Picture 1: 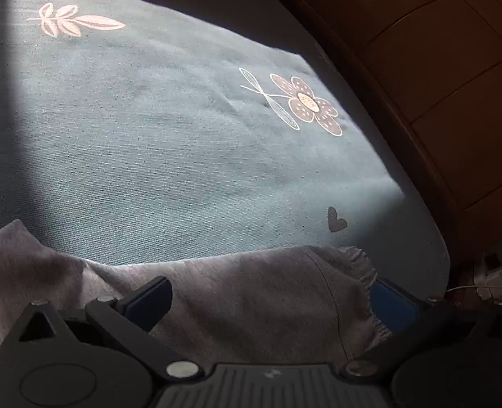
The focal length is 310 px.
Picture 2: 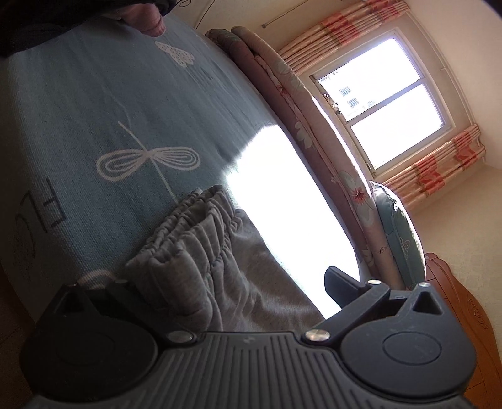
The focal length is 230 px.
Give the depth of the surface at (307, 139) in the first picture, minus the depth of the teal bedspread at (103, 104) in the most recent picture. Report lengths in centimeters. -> 27.6 cm.
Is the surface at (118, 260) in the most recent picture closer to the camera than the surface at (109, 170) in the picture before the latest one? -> Yes.
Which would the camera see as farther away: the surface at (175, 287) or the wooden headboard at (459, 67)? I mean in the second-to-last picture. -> The wooden headboard at (459, 67).
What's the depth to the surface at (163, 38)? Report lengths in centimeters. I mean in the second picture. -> 32.7 cm.
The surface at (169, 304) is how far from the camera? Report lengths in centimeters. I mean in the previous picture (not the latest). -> 13.2 cm.
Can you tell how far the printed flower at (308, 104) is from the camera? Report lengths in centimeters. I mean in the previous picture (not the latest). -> 50.1 cm.
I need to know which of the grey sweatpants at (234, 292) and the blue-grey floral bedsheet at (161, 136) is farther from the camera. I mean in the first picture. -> The blue-grey floral bedsheet.
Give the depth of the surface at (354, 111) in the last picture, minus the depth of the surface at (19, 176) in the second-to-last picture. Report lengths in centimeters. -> 213.6 cm.
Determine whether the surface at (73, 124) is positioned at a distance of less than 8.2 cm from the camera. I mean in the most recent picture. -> No.
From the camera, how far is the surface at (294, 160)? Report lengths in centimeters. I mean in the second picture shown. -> 68.8 cm.
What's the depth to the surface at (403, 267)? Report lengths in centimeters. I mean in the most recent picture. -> 105.1 cm.
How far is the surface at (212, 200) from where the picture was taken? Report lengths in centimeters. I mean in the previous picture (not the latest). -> 25.8 cm.
